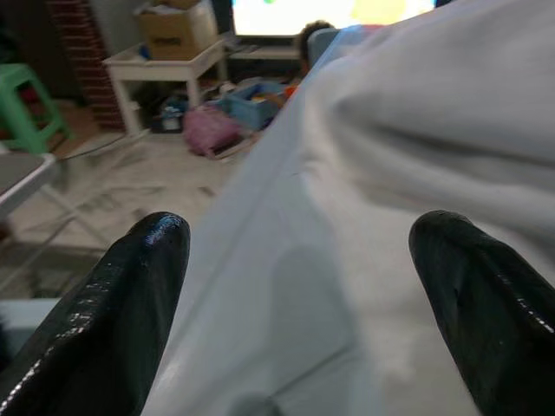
**How far away from the viewer does point (493,245) sit in inches? Roughly is fine.**
About 3 in.

**Verify: point (487,364) has smaller depth from the camera than point (43,165). Write 1 for yes and 0 for no.**
1

**How far is point (466,311) from me, looking through this camera in inches? Roughly is fine.**
About 3 in.

